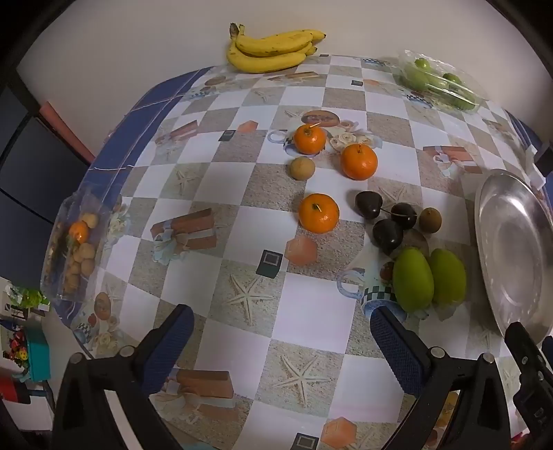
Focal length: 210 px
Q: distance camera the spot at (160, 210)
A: The spot at (160, 210) sits about 0.250 m away.
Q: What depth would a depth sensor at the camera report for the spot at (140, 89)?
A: About 0.474 m.
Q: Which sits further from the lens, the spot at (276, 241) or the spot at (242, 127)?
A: The spot at (242, 127) is further.
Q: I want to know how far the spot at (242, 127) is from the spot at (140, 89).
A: Just about 0.609 m.
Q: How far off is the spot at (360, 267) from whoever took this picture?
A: 0.183 m or so.
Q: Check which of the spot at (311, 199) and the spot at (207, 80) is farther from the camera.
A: The spot at (207, 80), I'd say.
